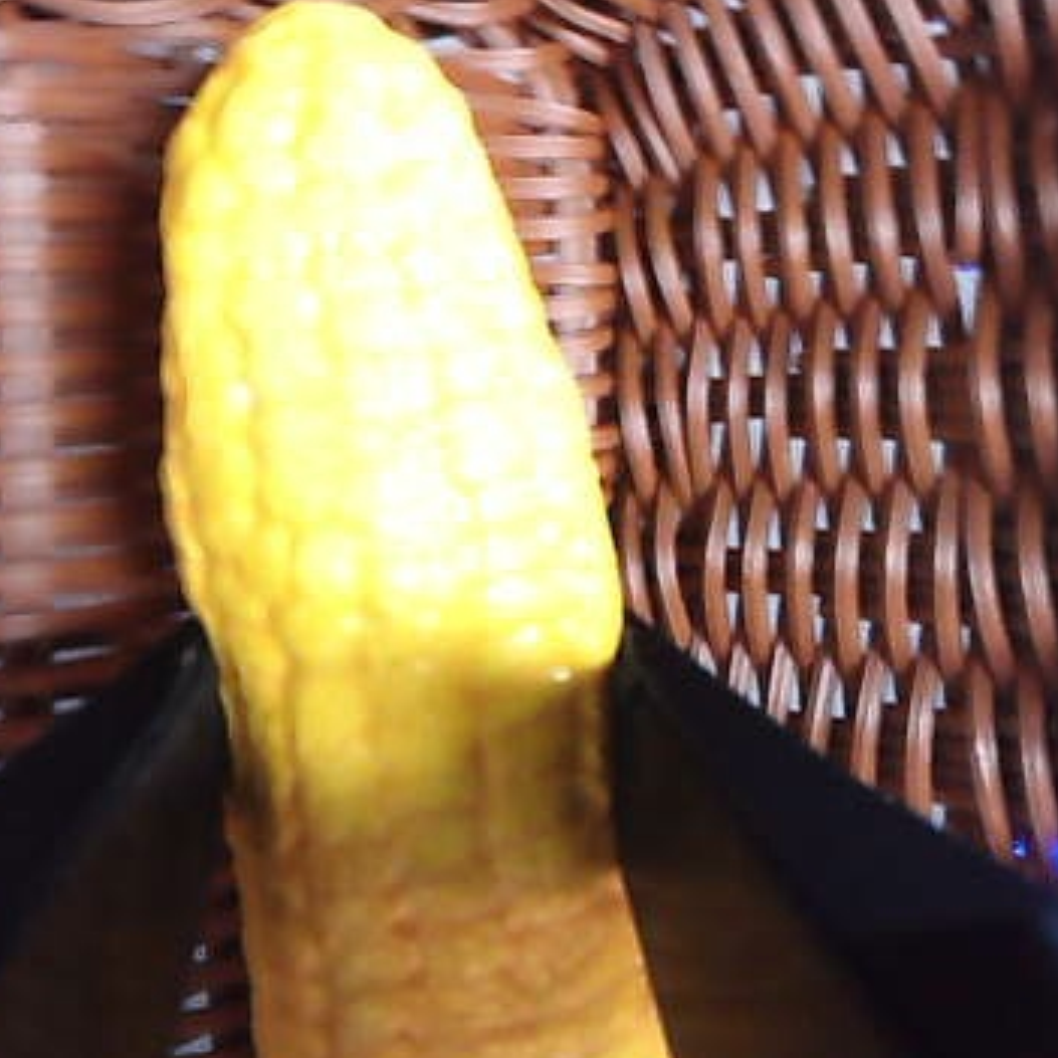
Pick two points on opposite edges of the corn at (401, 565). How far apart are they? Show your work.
Physical size: about 3.8 cm
Opposite edges: (189, 600), (608, 531)
Size in the image = sqrt((608 - 189)^2 + (600 - 531)^2) = 425 px
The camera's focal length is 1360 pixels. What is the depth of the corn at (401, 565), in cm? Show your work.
Distance from the camera = focal length * physical size / size in the image = 1360 * 3.8 / 425 = 12.2 cm
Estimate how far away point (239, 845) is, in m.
0.13
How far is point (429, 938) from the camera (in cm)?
11.8
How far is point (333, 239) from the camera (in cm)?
11.9
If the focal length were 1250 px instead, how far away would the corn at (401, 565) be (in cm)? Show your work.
Distance from the camera = focal length * physical size / size in the image = 1250 * 3.8 / 425 = 11.2 cm
